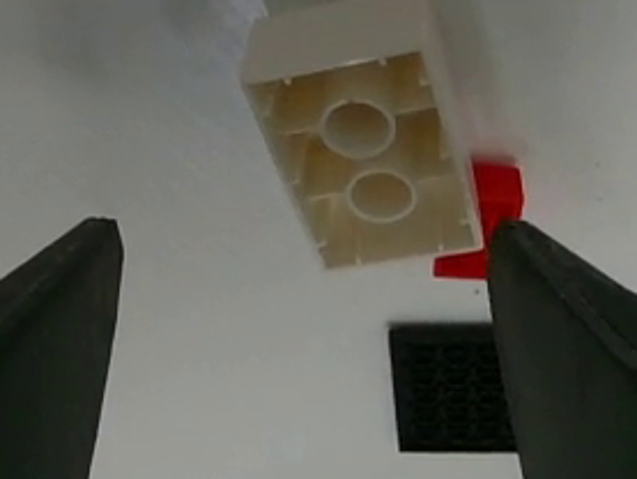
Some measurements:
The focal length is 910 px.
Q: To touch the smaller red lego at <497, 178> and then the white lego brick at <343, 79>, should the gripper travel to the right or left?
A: left
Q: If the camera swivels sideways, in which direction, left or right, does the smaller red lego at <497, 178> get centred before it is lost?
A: right
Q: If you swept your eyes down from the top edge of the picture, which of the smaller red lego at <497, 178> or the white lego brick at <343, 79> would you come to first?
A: the white lego brick
